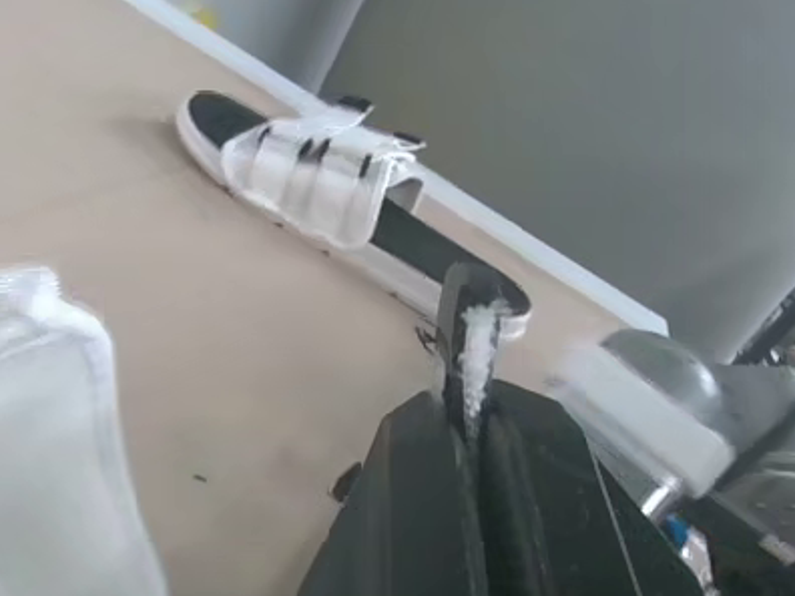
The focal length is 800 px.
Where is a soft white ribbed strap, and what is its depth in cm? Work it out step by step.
Position in the image: (320, 171)
Endpoints: (256, 128), (382, 200)
Size in pixels = sqrt((382 - 256)**2 + (200 - 128)**2) = 145 px
Real size ~ 9.1 cm
Depth = focal length * real size / size in pixels = 800 * 9.1 / 145 = 50.2 cm
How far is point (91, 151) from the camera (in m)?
0.446
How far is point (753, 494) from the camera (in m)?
0.281
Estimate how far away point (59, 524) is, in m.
0.158
